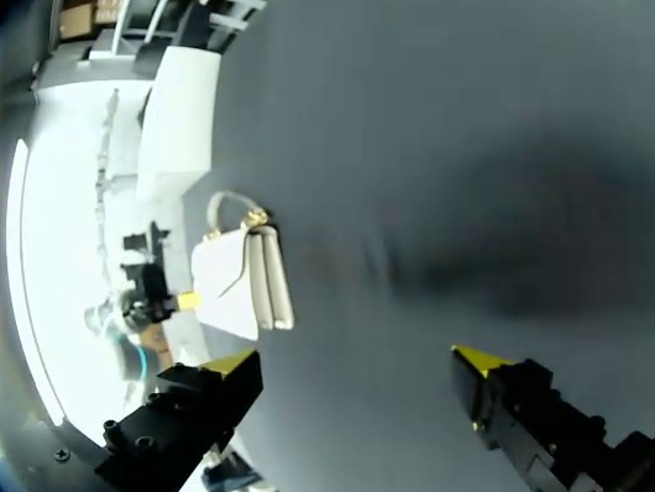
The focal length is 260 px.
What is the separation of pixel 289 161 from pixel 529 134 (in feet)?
0.815

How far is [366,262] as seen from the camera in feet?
0.749

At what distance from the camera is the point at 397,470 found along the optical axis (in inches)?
8.61

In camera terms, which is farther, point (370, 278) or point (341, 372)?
point (341, 372)

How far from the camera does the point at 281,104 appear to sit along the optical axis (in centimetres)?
30.5

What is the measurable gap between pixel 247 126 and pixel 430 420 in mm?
450

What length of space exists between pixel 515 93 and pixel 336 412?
0.372 m

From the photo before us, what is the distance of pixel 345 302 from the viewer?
25.1cm

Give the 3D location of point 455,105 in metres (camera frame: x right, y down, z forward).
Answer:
(0.090, -0.104, 0.155)

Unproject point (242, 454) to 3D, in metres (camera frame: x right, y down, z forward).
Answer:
(-0.355, 0.796, 0.741)

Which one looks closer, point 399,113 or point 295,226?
point 399,113

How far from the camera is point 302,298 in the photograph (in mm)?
302

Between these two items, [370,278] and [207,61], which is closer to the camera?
[370,278]

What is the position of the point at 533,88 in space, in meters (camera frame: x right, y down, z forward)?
(0.133, -0.108, 0.110)

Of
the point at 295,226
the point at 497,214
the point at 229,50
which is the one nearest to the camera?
the point at 497,214

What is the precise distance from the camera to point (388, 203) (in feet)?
0.678

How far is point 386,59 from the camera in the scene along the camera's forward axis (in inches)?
7.46

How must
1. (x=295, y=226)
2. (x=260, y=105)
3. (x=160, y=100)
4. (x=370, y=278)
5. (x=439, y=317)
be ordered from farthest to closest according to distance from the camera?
(x=160, y=100) → (x=260, y=105) → (x=295, y=226) → (x=370, y=278) → (x=439, y=317)

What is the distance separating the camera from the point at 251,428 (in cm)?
55.3

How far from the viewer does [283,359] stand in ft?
1.160

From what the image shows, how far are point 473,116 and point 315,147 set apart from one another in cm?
16.3

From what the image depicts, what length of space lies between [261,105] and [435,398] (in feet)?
1.376

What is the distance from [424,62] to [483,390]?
0.736ft
